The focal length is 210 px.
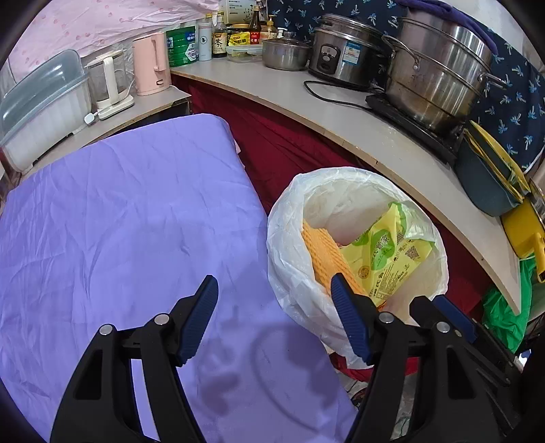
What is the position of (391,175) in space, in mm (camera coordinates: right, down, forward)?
(204, -78, 313)

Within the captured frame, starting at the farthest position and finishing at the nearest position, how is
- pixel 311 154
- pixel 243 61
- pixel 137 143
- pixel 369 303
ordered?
pixel 243 61 → pixel 311 154 → pixel 137 143 → pixel 369 303

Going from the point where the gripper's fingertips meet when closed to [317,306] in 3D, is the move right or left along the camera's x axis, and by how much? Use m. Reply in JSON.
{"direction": "right", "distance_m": 0.040}

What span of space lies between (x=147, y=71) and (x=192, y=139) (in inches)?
19.33

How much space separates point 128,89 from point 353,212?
0.82 meters

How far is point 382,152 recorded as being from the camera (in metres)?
0.34

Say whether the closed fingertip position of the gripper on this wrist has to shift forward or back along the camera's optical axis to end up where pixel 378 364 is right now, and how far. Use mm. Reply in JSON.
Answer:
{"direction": "back", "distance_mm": 80}

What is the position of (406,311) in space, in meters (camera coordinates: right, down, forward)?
(0.198, 0.135, 0.245)

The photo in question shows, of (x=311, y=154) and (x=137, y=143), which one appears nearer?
(x=137, y=143)

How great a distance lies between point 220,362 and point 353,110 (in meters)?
0.56

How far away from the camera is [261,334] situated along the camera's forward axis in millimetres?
188

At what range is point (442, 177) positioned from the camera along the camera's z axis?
0.34m

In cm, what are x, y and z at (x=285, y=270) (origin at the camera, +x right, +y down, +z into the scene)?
(1.1, 4.5, 19.0)

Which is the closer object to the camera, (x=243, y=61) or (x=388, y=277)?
(x=388, y=277)

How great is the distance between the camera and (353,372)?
0.63 m

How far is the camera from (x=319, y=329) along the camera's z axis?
0.616 ft

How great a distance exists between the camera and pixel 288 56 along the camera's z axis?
57.2cm

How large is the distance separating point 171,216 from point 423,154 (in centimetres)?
52.3

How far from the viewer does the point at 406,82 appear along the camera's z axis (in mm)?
341

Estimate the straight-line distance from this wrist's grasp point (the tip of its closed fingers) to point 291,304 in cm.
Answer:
8.4

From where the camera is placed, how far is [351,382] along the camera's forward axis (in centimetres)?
69.1

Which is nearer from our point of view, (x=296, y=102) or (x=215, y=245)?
(x=215, y=245)

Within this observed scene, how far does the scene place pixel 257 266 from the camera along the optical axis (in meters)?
0.23

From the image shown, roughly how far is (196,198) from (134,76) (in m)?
0.69

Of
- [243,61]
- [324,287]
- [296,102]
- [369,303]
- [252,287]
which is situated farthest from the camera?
[243,61]

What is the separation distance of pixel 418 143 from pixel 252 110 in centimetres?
45.9

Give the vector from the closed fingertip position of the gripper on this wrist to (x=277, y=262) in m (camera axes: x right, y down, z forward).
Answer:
(0.004, 0.005, 0.067)
